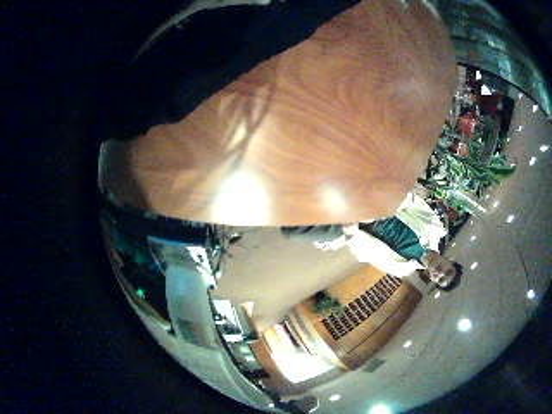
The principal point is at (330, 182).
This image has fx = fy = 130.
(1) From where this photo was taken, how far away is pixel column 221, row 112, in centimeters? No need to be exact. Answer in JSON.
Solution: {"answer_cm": 7}
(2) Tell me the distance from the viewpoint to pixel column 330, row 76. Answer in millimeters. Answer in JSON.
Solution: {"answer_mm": 93}
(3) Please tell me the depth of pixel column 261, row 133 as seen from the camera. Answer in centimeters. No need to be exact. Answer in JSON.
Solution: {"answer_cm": 9}
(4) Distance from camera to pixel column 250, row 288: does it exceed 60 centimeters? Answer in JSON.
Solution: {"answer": true}
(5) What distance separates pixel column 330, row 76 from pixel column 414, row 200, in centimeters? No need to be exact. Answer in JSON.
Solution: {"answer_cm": 86}
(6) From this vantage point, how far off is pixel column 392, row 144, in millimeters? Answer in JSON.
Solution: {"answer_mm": 192}
